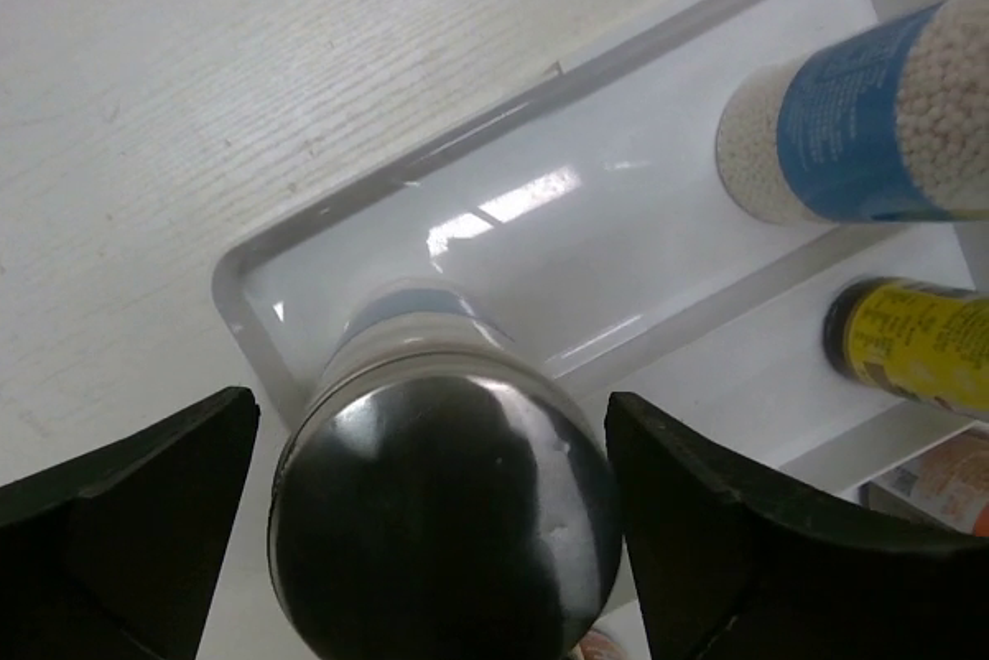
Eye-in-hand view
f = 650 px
The TCP must translate sideways to align with the squat silver-lidded jar, by 0.5 cm right.
The TCP must translate sideways to align with the bottle at (x=907, y=338), by 16.1 cm right.
Depth-wise, along the approach, the bottle at (x=907, y=338) lies in front of the fingers by 5.6 cm.
